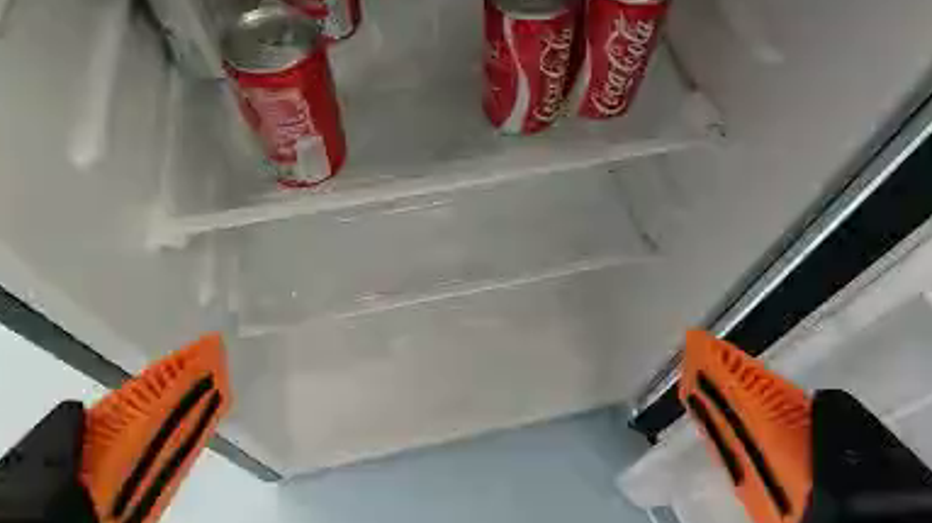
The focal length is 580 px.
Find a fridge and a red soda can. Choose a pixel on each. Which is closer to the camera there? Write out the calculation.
Fridge: pixel (906, 159), depth ≈ 28.7 cm
Red soda can: pixel (273, 47), depth ≈ 31.7 cm
Comparison: 28.7 < 31.7
Closer: fridge
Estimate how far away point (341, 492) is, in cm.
65.1
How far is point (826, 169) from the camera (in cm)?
32.9
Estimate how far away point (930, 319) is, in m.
0.235
